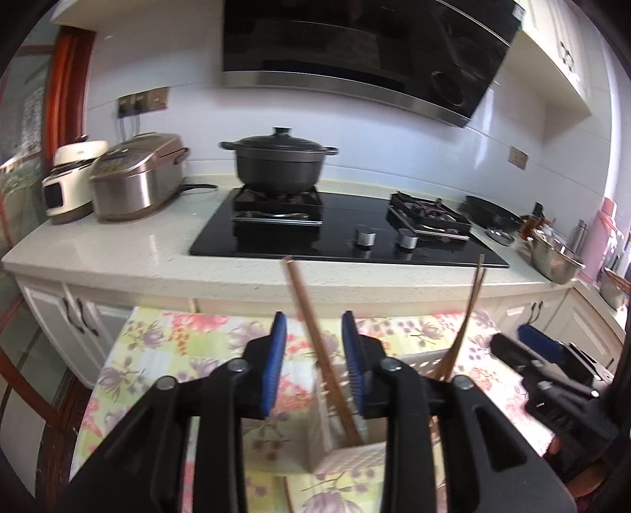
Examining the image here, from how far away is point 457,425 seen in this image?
0.053 metres

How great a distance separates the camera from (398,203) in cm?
71.2

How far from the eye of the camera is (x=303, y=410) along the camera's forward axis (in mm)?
286

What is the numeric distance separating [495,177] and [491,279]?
2.739 ft

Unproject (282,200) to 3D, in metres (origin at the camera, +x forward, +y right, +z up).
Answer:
(0.562, -0.074, 0.140)

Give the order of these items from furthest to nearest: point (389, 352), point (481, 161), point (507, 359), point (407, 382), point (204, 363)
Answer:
point (481, 161), point (389, 352), point (204, 363), point (507, 359), point (407, 382)

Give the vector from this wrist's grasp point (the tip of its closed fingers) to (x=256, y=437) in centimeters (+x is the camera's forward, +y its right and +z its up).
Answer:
(11.1, -7.2, -18.9)

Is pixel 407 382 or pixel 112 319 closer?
pixel 407 382

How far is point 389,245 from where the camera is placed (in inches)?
20.88

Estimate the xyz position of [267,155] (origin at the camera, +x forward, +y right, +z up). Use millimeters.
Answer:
(479, -101, 221)

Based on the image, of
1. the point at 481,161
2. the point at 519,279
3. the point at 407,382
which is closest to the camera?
the point at 407,382

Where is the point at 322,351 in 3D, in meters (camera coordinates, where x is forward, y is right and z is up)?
(0.184, 0.006, -0.073)

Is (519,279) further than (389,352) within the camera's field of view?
Yes

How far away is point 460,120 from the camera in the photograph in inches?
27.52

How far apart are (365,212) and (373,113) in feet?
1.359

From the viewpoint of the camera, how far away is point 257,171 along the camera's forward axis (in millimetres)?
509

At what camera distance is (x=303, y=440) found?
0.806 ft

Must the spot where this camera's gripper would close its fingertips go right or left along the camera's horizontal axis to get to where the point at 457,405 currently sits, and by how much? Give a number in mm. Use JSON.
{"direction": "right", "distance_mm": 46}

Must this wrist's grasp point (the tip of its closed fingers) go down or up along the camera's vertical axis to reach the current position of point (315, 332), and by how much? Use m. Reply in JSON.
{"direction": "down", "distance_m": 0.021}

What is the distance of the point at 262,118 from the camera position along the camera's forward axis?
74.5 cm

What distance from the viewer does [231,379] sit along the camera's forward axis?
72 mm

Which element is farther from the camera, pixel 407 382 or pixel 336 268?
pixel 336 268

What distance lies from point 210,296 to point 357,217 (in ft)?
1.446

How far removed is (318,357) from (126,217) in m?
0.621

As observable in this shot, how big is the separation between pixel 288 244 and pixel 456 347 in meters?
0.362

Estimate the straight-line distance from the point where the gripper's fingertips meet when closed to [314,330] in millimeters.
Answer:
57

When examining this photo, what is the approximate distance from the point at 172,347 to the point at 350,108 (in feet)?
2.919
